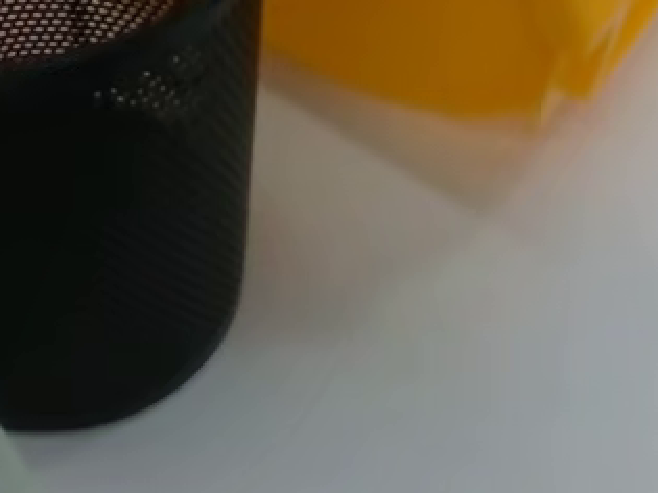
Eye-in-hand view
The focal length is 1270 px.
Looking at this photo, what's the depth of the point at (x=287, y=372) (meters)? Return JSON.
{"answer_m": 0.252}

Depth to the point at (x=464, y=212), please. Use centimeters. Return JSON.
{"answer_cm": 27.7}

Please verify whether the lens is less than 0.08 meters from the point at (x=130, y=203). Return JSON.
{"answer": false}

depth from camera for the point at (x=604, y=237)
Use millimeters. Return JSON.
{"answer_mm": 276}

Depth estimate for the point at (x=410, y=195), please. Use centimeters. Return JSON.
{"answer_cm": 27.9}

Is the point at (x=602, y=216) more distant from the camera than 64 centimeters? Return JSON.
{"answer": false}

